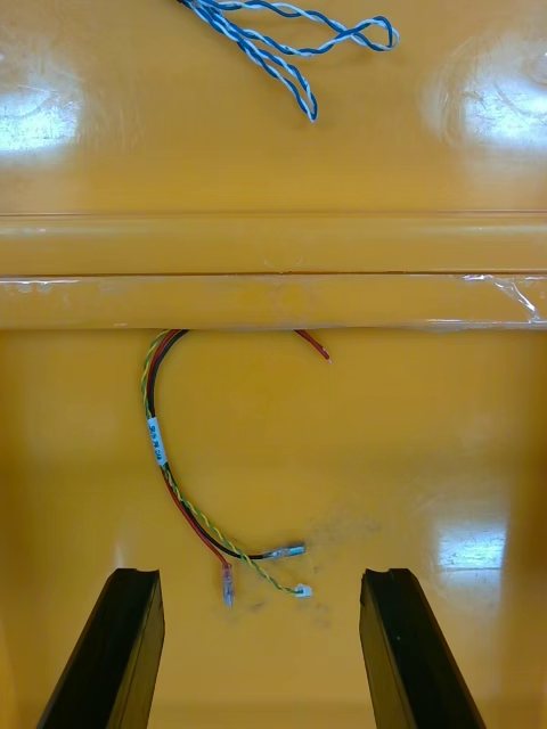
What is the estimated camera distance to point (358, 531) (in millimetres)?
224

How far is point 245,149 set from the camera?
0.176m

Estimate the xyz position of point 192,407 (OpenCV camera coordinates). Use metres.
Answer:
(-0.033, 0.020, 0.205)

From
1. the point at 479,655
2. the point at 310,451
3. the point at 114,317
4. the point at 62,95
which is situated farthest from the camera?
the point at 479,655

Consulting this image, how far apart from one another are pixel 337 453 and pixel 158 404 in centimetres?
8.6

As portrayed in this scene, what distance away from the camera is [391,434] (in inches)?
8.26

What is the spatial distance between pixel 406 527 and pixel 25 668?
221 mm

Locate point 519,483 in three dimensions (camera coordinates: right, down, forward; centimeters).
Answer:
(12.5, 5.8, 21.8)

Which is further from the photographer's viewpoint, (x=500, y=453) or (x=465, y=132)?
(x=500, y=453)

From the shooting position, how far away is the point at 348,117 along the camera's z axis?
17.3 cm

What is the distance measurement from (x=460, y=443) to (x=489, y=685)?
0.507ft

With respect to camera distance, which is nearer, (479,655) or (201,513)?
(201,513)

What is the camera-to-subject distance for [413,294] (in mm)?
128

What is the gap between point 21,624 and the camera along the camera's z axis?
238mm

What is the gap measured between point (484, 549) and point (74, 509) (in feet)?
0.680

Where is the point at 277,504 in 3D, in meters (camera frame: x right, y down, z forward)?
(0.007, 0.068, 0.219)

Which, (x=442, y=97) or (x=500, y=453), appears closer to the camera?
(x=442, y=97)

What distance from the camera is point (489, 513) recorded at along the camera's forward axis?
22.2 centimetres

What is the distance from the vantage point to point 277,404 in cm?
20.5

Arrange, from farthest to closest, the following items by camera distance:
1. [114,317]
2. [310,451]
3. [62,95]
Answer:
[310,451], [62,95], [114,317]

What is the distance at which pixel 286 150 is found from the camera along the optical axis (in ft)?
0.579

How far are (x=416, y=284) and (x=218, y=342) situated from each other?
0.096 metres

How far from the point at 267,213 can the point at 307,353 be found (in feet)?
0.202
